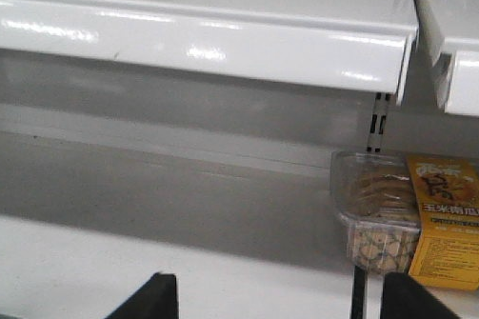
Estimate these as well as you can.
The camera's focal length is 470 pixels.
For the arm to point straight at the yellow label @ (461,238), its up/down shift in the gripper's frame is 13.4 cm down.
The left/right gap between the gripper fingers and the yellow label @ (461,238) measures 17.4 cm to the right.
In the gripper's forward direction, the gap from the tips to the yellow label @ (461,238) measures 29.9 cm.
